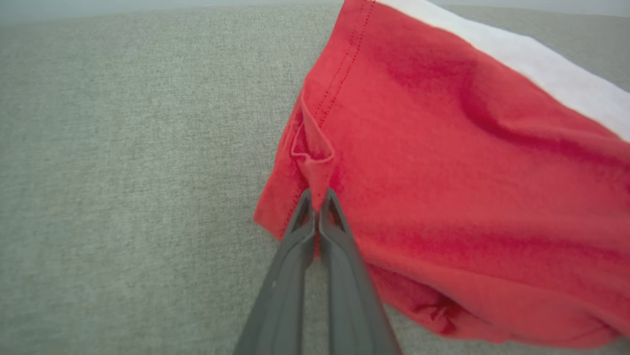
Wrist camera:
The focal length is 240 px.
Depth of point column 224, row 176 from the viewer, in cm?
Approximately 10.2 centimetres.

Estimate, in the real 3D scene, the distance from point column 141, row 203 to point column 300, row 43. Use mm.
approx 119 millimetres

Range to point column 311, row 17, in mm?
About 159 millimetres from the camera.

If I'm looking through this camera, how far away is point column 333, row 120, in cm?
About 11.7 centimetres.

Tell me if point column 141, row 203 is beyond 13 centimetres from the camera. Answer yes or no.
No.

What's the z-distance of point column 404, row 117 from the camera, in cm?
It's about 12.4 centimetres away.

